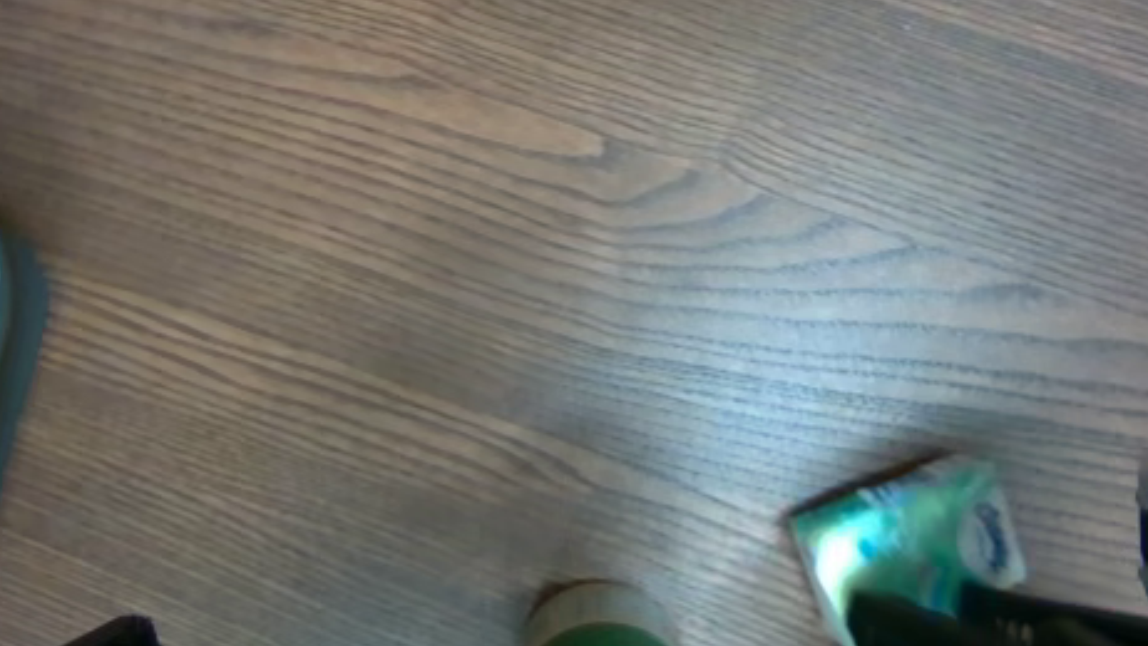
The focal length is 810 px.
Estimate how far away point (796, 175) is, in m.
0.33
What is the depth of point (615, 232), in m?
0.33
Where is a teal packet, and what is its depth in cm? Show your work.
Location: (903, 537)
Edges: (815, 588), (1009, 518)
Size in pixels = √((1009 - 815)² + (588 - 518)²) = 206 px
Actual size ≈ 8.1 cm
Depth = focal length · actual size / size in pixels = 810 · 8.1 / 206 = 31.8 cm
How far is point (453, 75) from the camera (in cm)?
33.0
